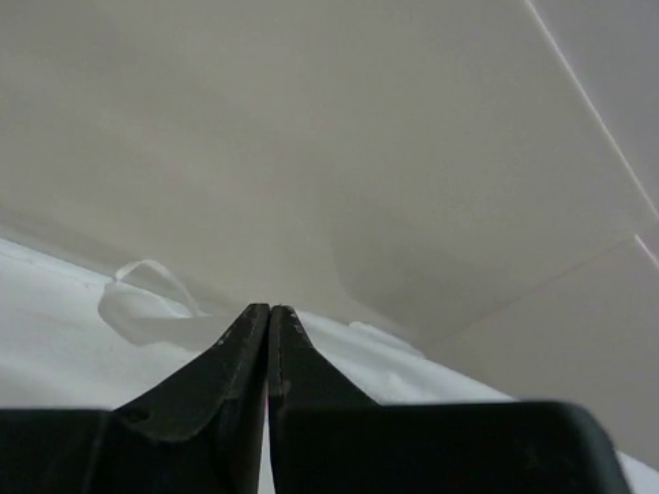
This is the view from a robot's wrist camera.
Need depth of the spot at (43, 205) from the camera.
Estimated at 53.0 centimeters.

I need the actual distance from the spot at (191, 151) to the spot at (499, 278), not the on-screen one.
Approximately 53.9 centimeters.

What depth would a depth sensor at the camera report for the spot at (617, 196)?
That's 73.6 centimeters.

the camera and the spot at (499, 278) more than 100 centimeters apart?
no

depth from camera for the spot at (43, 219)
The camera is 54.6 centimeters from the spot at (43, 219).

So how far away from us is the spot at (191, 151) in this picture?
Maybe 51.8 centimeters.

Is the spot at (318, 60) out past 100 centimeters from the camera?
no

